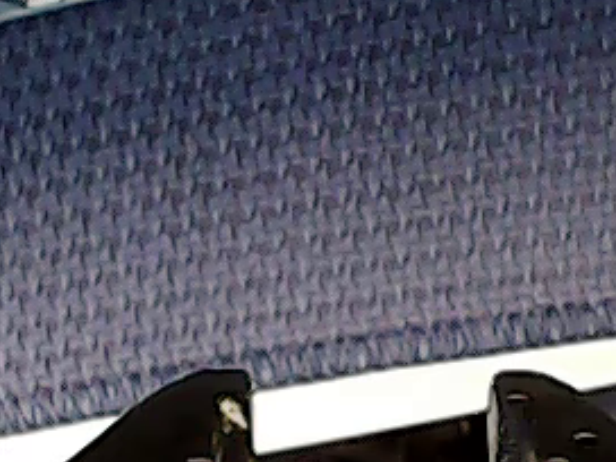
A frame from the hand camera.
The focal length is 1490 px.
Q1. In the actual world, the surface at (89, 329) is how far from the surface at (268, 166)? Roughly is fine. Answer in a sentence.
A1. The surface at (89, 329) and the surface at (268, 166) sit about 0.06 m from each other.

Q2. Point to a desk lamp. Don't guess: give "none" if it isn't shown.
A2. none

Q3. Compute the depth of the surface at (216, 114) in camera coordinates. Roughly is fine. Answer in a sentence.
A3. The surface at (216, 114) lies at roughly 0.35 m from the camera.

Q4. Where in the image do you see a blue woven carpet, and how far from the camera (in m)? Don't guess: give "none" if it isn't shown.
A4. (327, 177), 0.35 m

